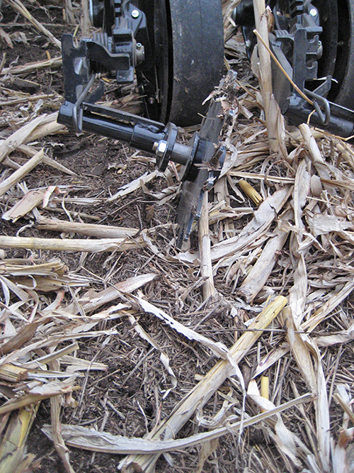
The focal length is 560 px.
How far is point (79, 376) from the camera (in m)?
0.981
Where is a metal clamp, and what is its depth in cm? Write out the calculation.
Location: (78, 106)
Opposite edges: (75, 132), (93, 74)
Size in the image = sqrt((93 - 75)^2 + (132 - 74)^2) = 61 px
Real size ≈ 12.0 cm
Depth = focal length * real size / size in the image = 560 * 12.0 / 61 = 110.2 cm
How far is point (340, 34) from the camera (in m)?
1.348
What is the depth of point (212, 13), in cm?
131.2
